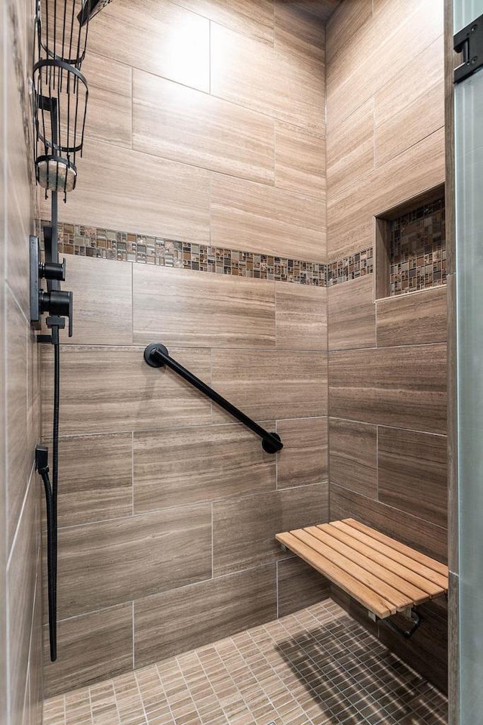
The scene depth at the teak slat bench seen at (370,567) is 5ft.
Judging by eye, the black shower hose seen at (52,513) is 4ft from the camera.
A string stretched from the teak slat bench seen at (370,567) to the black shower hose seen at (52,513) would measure 3ft.
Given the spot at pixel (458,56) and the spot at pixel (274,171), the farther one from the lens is the spot at pixel (274,171).
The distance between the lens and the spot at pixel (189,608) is 5ft.
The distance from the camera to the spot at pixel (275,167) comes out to 6ft.
